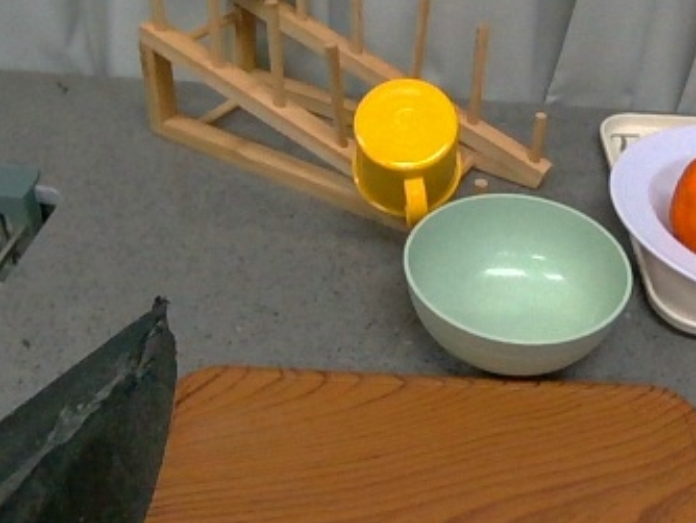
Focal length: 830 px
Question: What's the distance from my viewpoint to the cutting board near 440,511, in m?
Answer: Approx. 0.419 meters

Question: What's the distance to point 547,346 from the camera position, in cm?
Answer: Approx. 44.5 centimeters

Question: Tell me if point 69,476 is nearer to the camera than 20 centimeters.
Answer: Yep

